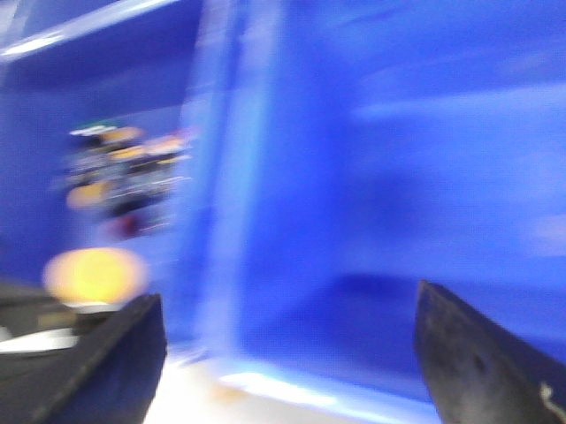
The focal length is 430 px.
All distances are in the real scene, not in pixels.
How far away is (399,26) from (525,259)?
21.5 centimetres

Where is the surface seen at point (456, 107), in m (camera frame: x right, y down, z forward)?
(0.148, -0.083, 0.379)

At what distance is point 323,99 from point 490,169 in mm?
146

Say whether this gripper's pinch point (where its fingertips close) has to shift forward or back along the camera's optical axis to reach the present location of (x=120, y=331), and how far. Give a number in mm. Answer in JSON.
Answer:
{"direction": "back", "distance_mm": 26}

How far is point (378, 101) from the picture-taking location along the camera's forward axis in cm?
42.0

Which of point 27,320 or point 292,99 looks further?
point 292,99

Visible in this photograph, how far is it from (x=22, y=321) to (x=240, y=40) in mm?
245

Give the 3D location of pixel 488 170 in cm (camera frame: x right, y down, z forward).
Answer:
(16.3, -2.7, 35.3)

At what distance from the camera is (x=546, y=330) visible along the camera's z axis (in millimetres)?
307

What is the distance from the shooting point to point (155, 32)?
0.44 m

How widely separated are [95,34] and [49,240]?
1.004ft

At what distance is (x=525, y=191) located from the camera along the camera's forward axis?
0.34 metres

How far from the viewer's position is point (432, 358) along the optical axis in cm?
10.5

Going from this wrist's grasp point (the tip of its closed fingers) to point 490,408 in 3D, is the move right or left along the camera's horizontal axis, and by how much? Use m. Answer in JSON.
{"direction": "right", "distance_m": 0.036}

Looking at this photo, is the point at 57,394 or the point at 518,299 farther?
the point at 518,299

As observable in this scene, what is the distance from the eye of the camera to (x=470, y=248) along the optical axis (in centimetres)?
34.7

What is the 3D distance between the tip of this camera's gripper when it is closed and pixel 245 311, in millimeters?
157

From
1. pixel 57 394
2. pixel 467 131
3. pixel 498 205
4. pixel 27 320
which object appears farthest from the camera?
pixel 467 131

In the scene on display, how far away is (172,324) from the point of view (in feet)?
0.94

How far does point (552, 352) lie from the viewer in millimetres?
299

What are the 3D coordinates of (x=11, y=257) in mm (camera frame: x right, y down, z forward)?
(-364, 72, 580)

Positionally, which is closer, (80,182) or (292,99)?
(292,99)

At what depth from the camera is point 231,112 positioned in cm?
32.2

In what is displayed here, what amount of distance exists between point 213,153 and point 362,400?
186 mm

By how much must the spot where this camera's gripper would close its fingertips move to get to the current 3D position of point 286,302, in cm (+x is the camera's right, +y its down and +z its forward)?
(-0.1, 4.0, 19.4)

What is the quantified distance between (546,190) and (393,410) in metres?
0.23

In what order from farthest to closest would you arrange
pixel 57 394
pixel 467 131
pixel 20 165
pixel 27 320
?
pixel 20 165 → pixel 467 131 → pixel 27 320 → pixel 57 394
